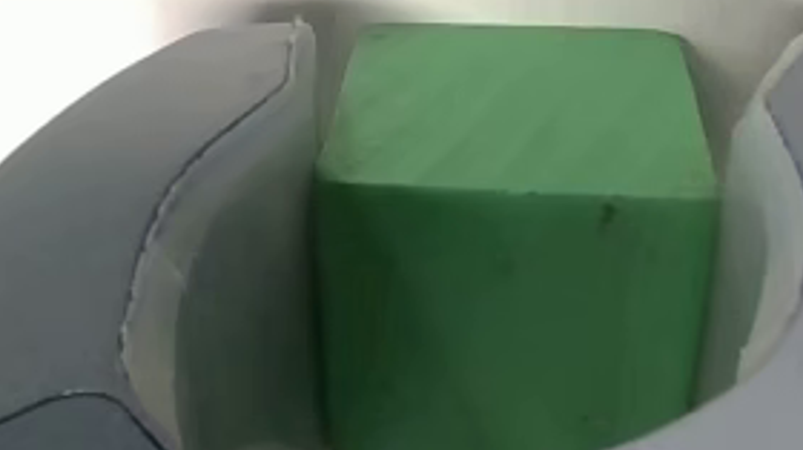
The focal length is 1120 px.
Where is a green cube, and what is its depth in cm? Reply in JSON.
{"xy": [514, 187], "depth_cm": 10.9}
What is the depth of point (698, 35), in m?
0.139
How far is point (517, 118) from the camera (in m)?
0.120
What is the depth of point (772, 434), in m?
0.063
